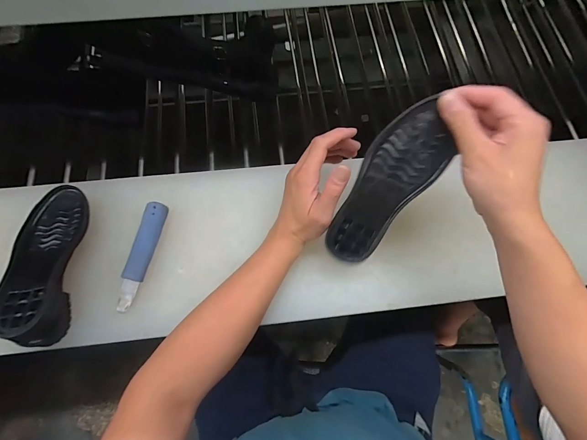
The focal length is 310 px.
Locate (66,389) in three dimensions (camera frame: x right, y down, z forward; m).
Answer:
(-0.941, 0.704, 1.283)

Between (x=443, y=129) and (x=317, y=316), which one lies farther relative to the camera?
(x=317, y=316)

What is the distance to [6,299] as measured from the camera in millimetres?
372

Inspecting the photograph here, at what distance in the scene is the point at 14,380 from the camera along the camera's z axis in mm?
1209

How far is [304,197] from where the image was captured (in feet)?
1.24

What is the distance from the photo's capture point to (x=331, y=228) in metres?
0.39

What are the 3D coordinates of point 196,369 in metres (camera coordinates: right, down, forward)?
(-0.106, 0.163, 0.335)

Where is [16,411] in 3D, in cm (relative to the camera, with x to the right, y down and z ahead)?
(-108.5, 74.9, 121.1)

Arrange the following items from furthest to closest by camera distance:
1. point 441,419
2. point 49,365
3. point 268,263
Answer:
point 49,365 > point 441,419 > point 268,263

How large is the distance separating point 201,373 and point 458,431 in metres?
1.15

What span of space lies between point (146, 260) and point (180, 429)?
0.22 metres

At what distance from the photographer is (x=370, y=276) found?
439 millimetres

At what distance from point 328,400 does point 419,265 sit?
0.26m

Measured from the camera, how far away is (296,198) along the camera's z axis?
38.4 centimetres

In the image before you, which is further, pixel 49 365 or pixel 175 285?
pixel 49 365

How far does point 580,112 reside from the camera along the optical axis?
634mm

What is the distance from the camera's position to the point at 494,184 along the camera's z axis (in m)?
0.29

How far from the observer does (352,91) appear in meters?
0.89

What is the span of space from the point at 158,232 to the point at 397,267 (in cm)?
35.3

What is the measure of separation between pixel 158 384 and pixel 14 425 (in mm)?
1394

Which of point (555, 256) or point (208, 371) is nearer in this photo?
point (555, 256)

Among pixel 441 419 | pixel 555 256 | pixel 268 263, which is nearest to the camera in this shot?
pixel 555 256

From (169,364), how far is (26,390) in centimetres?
140.0
